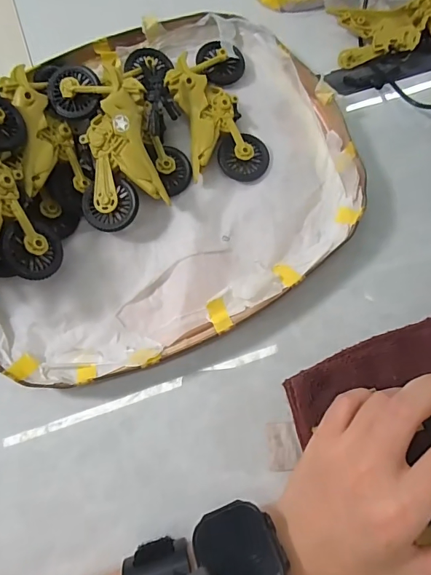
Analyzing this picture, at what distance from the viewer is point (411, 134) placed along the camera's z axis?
32.8 cm

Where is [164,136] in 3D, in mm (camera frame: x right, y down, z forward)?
(-39, -117, 316)

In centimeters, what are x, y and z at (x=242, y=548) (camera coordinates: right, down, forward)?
(1.4, 13.5, 21.2)

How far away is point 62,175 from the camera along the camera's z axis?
28.6cm

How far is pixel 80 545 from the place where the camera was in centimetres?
24.8

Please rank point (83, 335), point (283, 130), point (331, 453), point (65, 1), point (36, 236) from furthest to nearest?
point (65, 1) → point (283, 130) → point (83, 335) → point (36, 236) → point (331, 453)

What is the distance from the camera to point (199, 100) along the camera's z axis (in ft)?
0.989

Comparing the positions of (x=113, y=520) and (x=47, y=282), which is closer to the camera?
(x=113, y=520)

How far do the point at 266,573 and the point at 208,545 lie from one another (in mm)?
33

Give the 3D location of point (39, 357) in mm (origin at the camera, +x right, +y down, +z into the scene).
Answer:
(-115, 45, 267)

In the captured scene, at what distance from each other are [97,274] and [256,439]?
0.513 ft

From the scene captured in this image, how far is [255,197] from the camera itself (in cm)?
30.2

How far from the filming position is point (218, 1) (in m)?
0.370

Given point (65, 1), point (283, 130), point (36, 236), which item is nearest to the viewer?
point (36, 236)

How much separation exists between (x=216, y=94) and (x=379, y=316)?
0.671 feet

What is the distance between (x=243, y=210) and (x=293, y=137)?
74mm

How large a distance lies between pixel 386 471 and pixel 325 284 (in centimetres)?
13.2

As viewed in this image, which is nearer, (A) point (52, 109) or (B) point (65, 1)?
(A) point (52, 109)

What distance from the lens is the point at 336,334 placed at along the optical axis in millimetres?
287

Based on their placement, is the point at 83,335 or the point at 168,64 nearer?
the point at 83,335

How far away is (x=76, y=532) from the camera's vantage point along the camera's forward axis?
25.0 centimetres

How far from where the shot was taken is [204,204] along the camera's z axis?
0.298 meters

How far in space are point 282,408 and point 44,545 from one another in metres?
0.168
